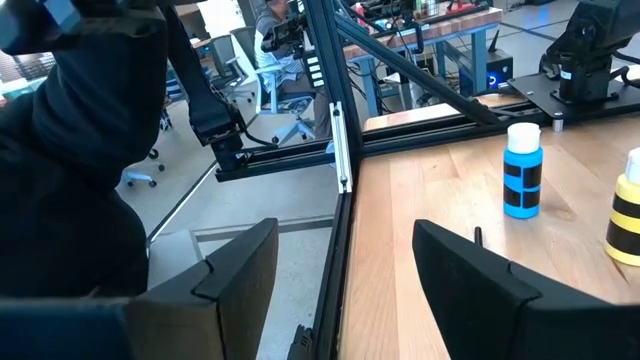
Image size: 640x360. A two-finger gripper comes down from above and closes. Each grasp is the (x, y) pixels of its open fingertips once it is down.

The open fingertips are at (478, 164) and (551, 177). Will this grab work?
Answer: No

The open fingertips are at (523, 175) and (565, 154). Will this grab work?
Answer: No

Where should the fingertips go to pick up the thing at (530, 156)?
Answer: [[497, 149], [546, 165]]

